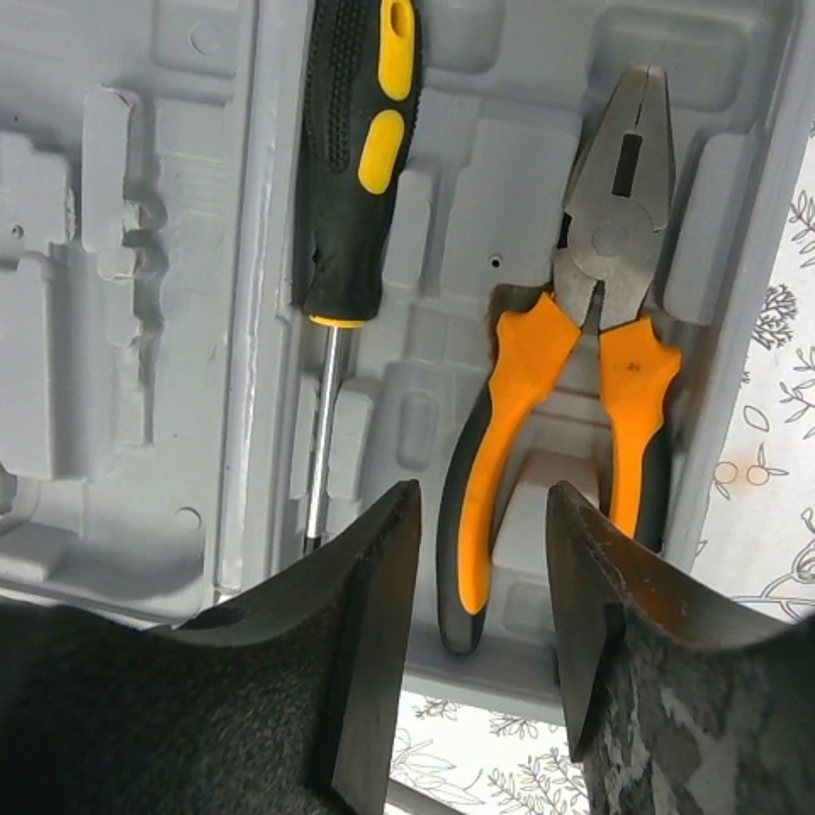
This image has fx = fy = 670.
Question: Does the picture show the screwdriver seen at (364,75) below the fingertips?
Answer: No

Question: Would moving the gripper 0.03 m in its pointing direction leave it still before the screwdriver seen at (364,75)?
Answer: Yes

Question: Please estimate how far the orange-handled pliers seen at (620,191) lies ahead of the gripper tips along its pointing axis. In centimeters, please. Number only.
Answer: 5.5

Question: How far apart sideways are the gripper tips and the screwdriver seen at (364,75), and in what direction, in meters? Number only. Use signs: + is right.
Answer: -0.026

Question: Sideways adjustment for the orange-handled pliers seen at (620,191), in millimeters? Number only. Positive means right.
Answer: +32

